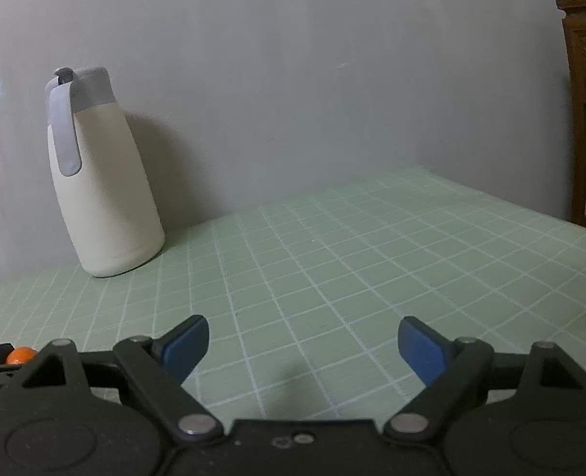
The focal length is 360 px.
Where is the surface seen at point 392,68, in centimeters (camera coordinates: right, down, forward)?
(17.2, -29.7, 56.3)

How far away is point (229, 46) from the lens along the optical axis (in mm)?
493

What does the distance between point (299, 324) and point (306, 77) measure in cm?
42.2

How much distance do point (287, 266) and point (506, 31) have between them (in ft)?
2.353

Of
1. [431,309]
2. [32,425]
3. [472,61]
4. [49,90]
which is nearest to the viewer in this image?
[32,425]

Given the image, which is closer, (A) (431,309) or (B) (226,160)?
(A) (431,309)

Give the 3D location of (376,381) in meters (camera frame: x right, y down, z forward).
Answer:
(0.048, 0.083, 0.192)

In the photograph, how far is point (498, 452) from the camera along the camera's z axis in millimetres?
44

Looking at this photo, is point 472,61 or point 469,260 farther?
point 472,61

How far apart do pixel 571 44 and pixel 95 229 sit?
35.22 inches

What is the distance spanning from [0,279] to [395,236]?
2.196 feet

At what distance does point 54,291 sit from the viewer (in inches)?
16.34

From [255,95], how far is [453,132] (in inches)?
15.17

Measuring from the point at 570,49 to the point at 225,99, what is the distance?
0.686m

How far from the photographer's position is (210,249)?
0.443m

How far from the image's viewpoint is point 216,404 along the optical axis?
0.658 feet

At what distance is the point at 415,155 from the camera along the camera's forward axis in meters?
0.622

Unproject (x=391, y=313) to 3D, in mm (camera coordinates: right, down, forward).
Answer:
(71, 55, 250)

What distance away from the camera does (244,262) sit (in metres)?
0.386

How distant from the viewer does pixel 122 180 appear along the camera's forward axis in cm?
40.3

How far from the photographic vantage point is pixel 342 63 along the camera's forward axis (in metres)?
0.541

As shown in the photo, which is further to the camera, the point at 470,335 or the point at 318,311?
the point at 318,311

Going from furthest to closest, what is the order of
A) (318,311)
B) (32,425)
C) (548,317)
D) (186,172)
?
(186,172) > (318,311) > (548,317) > (32,425)
